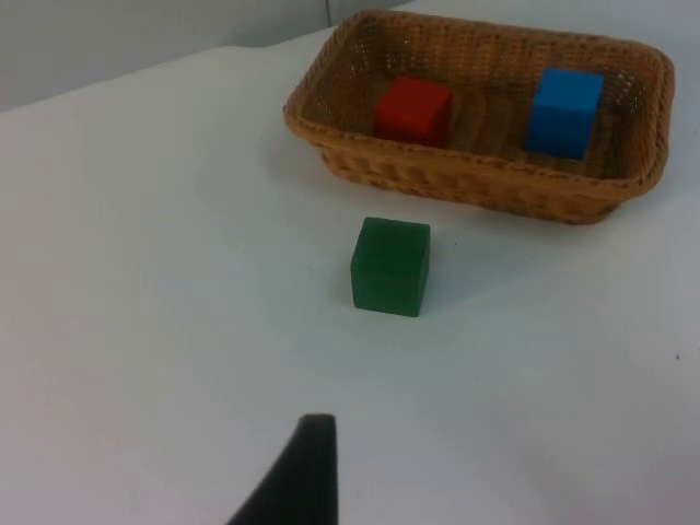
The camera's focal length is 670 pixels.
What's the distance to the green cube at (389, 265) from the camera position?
45.6 cm

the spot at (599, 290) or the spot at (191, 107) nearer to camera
the spot at (599, 290)

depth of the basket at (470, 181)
51.8 cm

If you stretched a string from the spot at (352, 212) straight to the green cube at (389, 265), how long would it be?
11.7 cm

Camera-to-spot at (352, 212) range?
56.1 cm

